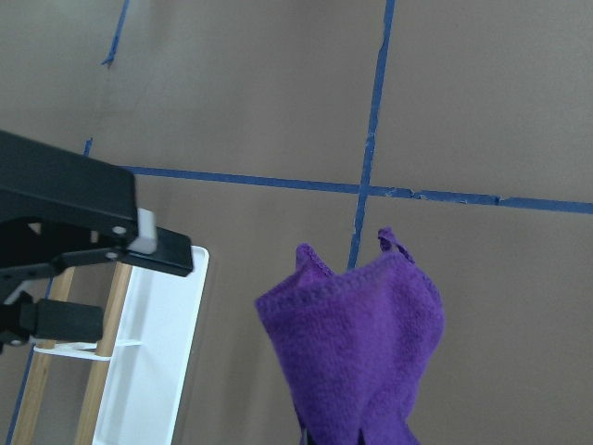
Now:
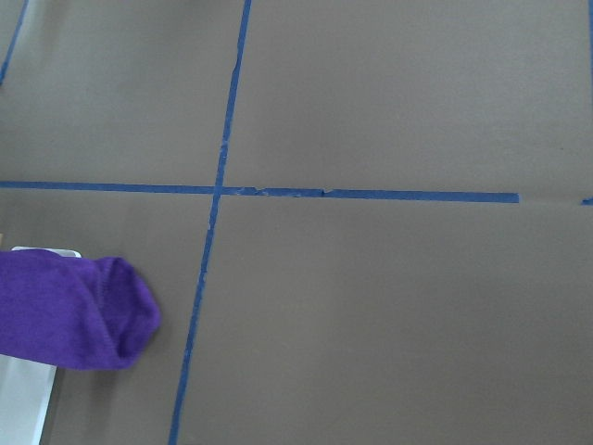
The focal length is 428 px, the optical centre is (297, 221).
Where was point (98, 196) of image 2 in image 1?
[225, 188]
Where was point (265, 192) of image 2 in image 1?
[423, 195]
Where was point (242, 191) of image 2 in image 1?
[393, 192]
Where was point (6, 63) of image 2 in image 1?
[116, 37]
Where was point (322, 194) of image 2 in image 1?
[497, 202]
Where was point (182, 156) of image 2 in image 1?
[320, 148]
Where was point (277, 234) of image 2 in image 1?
[439, 245]
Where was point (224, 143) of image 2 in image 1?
[371, 135]
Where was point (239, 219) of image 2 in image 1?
[391, 224]
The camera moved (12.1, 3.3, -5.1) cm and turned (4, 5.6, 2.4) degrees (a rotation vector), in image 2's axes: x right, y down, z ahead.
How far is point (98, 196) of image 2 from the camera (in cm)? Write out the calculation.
In image 1: (225, 188)
Lens distortion: small
With the camera's turn undone = (225, 188) rotated by (-4, -5.6, -2.4) degrees = (181, 222)
Disparity in x = 181 - 98 = 83 px
Pixels from centre = 181 - 297 = -116 px
Depth = (focal length * move right - pixels from centre * move ahead) / disparity = (428 * 12.1 - (-116) * (-5.1)) / 83 = (5178.8 - 591.6) / 83 = 4587.2 / 83 = 55.3 cm
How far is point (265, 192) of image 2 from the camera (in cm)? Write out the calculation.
In image 1: (423, 195)
Lens distortion: small
With the camera's turn undone = (423, 195) rotated by (-4, -5.6, -2.4) degrees = (378, 221)
Disparity in x = 378 - 265 = 113 px
Pixels from centre = 378 - 297 = 81 px
Depth = (focal length * move right - pixels from centre * move ahead) / disparity = (428 * 12.1 - 81 * (-5.1)) / 113 = (5178.8 - (-413.1)) / 113 = 5591.9 / 113 = 49.5 cm
